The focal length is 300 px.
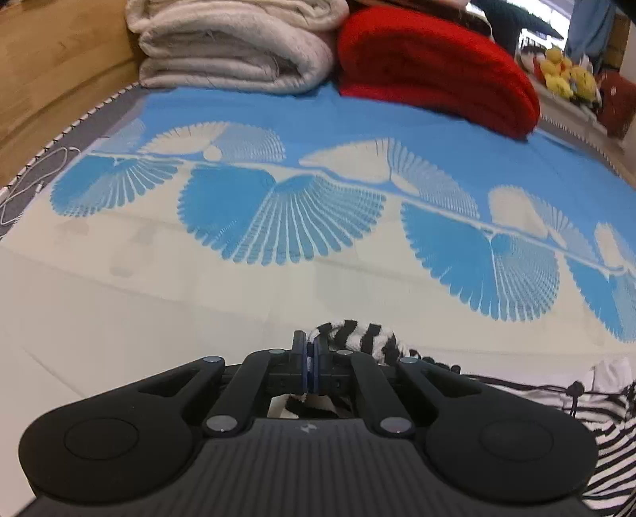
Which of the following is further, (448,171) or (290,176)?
(448,171)

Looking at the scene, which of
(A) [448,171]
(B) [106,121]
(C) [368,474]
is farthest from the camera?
(B) [106,121]

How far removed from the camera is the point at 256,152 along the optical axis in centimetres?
40.7

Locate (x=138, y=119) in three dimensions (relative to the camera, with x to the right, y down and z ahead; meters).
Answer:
(-0.378, -0.321, 0.497)

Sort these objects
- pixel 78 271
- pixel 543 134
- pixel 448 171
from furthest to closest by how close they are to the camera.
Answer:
pixel 543 134 → pixel 448 171 → pixel 78 271

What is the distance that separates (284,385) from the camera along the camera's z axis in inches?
3.84

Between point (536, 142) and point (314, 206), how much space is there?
0.790m

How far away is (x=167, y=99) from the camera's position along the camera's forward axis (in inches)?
22.07

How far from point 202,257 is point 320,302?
0.402 ft

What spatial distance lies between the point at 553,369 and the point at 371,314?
210 mm

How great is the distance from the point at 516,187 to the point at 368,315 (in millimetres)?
428

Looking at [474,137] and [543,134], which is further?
[543,134]

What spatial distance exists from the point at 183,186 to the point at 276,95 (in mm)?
387

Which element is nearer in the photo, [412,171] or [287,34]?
[412,171]

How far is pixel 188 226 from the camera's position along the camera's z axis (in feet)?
0.981

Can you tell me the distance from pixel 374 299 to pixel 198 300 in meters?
0.156

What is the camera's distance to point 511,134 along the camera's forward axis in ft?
1.950

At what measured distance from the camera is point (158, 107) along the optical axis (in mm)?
532

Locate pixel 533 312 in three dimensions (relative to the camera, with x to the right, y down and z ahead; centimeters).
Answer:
(25.0, 5.1, 26.2)

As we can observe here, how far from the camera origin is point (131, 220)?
30.1 centimetres

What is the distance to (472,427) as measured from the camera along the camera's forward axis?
0.175 feet

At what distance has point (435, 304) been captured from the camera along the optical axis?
0.850 feet

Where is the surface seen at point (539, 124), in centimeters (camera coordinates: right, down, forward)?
(85.3, -53.7, 76.0)
